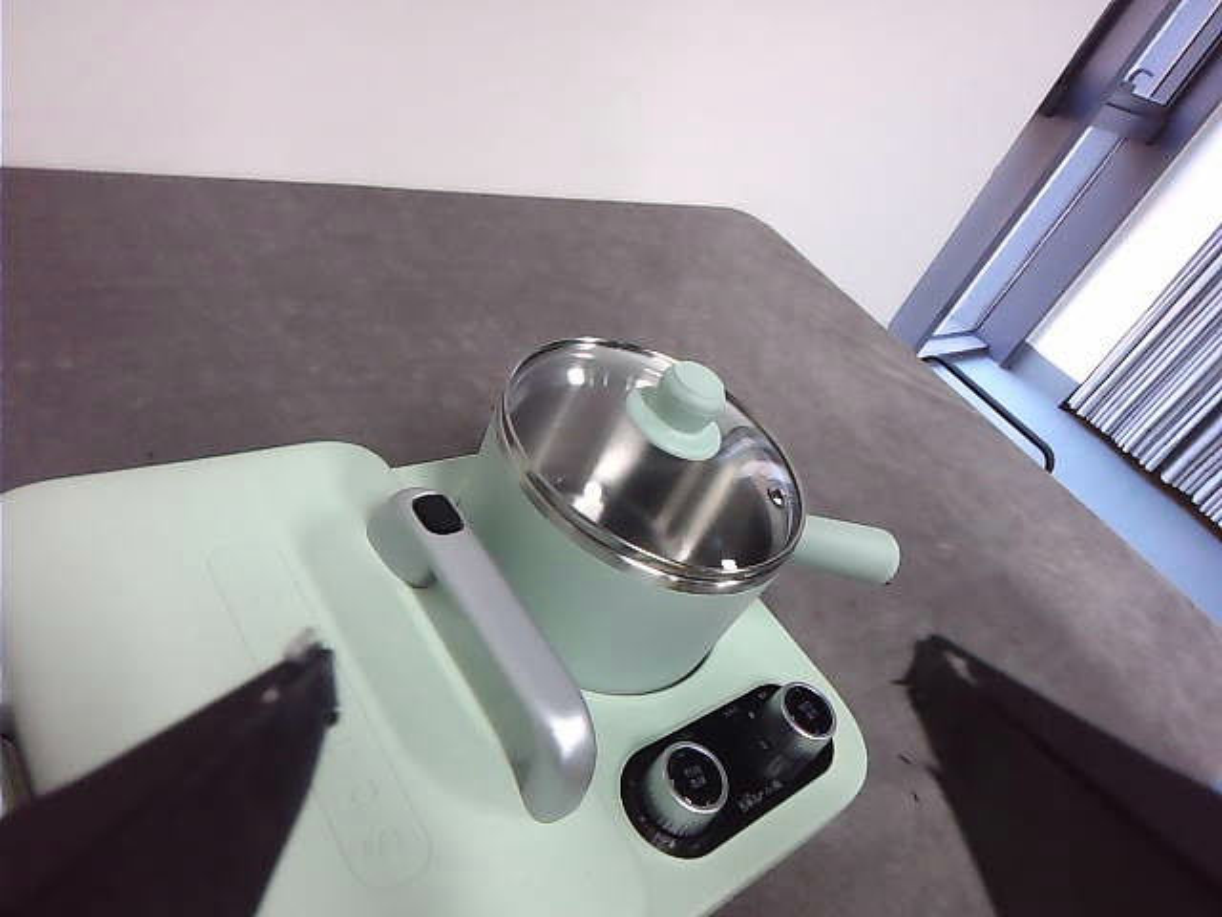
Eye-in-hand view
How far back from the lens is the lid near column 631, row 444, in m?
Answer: 0.393 m
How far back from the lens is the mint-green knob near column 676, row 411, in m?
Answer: 0.386 m
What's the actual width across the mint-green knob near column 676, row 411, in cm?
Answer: 4.0 cm
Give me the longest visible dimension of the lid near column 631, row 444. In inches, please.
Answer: 6.0 in
